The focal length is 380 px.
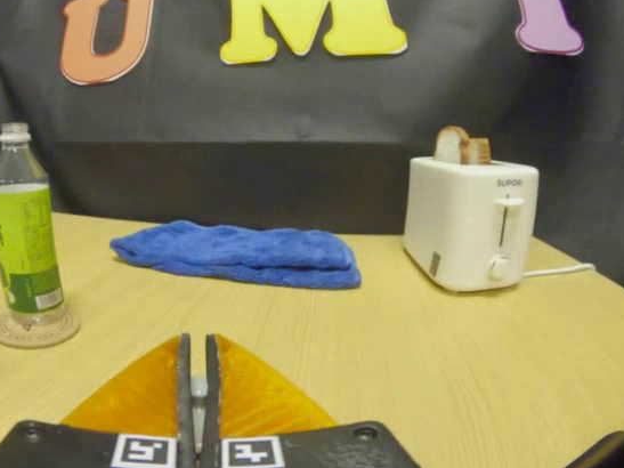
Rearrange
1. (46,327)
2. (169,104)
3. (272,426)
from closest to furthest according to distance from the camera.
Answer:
(272,426)
(46,327)
(169,104)

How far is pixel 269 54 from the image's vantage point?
60.2cm

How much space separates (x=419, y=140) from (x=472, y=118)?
0.11 metres

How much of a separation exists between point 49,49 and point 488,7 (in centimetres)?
105.9

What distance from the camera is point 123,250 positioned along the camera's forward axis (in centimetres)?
47.7

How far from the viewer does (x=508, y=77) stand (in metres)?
0.53

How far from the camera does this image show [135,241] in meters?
0.50

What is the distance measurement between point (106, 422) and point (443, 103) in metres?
0.66

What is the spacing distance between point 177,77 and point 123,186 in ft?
0.98

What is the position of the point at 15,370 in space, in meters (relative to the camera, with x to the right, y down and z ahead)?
(-0.216, 0.139, 0.197)

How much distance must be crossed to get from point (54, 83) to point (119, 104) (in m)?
0.25

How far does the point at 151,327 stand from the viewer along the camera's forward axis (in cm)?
32.0

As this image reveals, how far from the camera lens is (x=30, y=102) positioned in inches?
26.88

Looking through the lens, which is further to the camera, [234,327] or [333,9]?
[333,9]

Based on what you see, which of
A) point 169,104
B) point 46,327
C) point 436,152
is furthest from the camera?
point 169,104

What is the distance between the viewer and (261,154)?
2.128 ft

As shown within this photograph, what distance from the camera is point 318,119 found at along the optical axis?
2.038ft

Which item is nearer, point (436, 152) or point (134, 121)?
point (436, 152)

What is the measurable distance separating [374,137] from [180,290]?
16.88 inches

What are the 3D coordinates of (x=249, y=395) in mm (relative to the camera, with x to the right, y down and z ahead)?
(-16, 60, 107)

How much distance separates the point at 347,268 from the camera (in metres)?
0.49

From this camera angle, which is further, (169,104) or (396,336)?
(169,104)

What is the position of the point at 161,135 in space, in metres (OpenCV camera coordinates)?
(-0.303, -0.228, 0.667)
